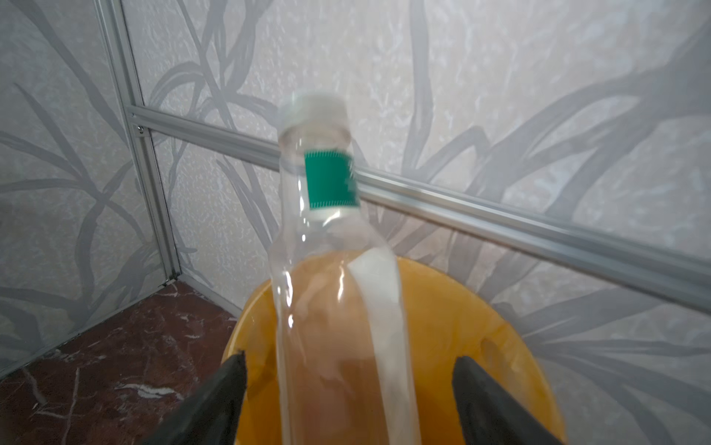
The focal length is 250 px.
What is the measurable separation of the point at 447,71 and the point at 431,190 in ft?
0.384

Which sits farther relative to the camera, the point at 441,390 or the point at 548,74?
the point at 441,390

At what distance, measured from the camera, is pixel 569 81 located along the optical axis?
0.732ft

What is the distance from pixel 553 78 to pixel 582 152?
0.070 metres

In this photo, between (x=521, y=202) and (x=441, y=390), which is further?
(x=441, y=390)

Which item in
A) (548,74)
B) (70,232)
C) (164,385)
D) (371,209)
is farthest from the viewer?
(70,232)

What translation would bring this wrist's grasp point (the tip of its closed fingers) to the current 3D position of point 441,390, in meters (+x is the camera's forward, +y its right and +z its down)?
(0.233, 0.127, 0.153)

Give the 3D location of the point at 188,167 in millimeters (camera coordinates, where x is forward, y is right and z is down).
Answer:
(540, -339, -114)

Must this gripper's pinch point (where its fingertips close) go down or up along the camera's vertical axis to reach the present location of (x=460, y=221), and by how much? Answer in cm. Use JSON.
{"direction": "up", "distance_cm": 5.3}

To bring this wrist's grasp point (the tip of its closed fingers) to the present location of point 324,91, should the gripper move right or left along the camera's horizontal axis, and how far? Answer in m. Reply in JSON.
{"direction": "left", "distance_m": 0.028}

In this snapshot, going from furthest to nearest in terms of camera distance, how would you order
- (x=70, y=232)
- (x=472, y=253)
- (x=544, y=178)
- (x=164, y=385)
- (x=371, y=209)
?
1. (x=70, y=232)
2. (x=164, y=385)
3. (x=371, y=209)
4. (x=472, y=253)
5. (x=544, y=178)

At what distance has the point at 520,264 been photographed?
29.3 cm

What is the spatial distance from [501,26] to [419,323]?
1.051 feet

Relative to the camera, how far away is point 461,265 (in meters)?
0.328

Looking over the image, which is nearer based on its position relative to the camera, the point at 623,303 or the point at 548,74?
the point at 548,74

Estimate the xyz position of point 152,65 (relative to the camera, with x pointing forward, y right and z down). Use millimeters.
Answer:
(481, -371, -286)

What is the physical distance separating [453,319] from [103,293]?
0.769 meters

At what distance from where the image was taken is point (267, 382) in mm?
225

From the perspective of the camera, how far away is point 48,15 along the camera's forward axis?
0.414 meters

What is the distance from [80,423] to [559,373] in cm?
69.7

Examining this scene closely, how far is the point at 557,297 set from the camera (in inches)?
11.27

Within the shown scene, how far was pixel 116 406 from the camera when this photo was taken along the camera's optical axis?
0.414m

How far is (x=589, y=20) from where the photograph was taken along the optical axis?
20.6cm

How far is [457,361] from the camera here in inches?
3.80

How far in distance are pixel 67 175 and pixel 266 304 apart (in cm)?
54.5

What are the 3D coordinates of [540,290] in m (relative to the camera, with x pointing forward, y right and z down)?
(0.293, 0.228, 0.072)

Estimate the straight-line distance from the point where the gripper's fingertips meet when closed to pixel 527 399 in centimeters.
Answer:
20.4
